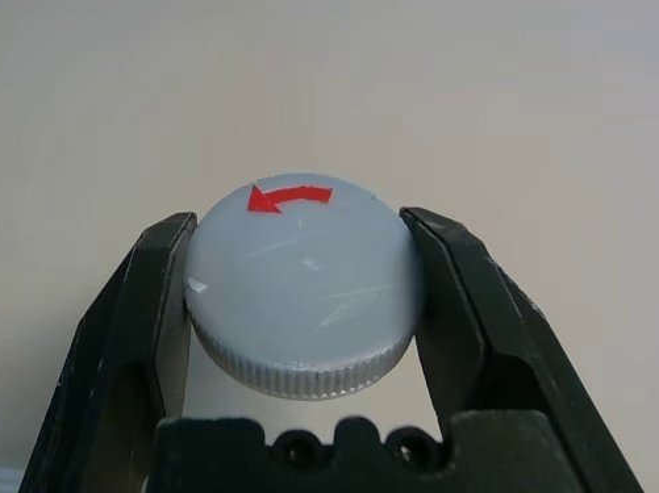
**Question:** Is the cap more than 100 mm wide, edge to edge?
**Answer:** no

